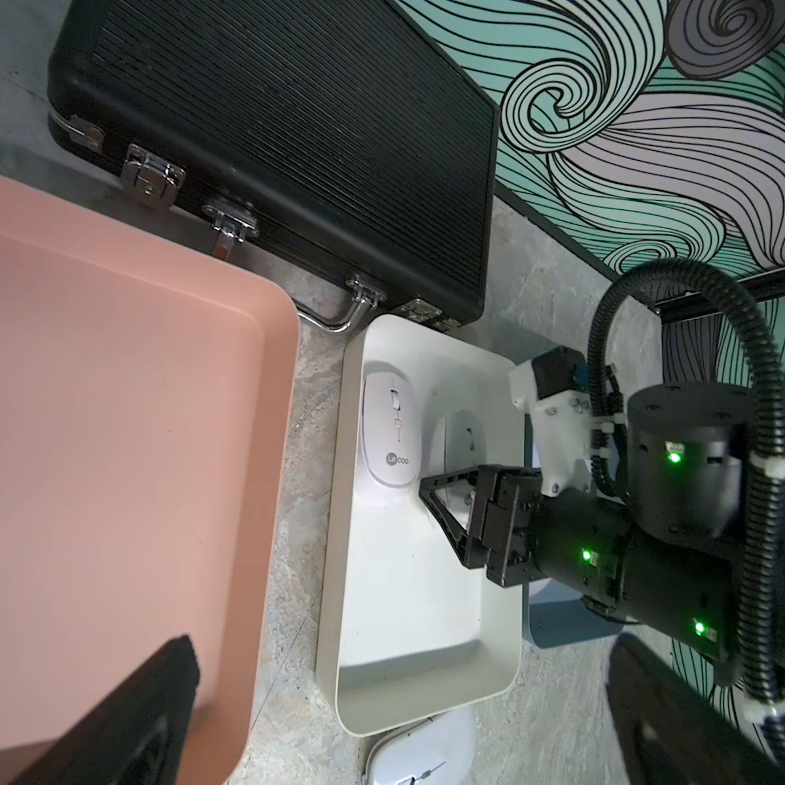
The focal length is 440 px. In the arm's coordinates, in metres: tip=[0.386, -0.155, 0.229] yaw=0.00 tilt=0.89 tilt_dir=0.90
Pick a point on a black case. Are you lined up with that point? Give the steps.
Black case: at (301, 107)
Going straight down, the gripper lands at: (180, 547)
Offset right in the image ≈ 0.035 m
Offset up in the image ≈ 0.254 m
Image right, in the arm's axes = (cos(yaw), sin(yaw)) = (cos(0.00), sin(0.00)) = (1.000, 0.000)
Image up, in the arm's axes = (-sin(yaw), cos(yaw)) = (0.000, 1.000)
Move = offset right × image right + offset up × image up = 0.035 × (1.000, 0.000) + 0.254 × (0.000, 1.000) = (0.035, 0.254) m
Goal = tip + move = (0.386, -0.155) + (0.035, 0.254) = (0.421, 0.099) m
Length of the move = √(0.035² + 0.254²) = 0.256 m
Lined up (within 0.02 m)? 0.256 ≥ 0.02, so no
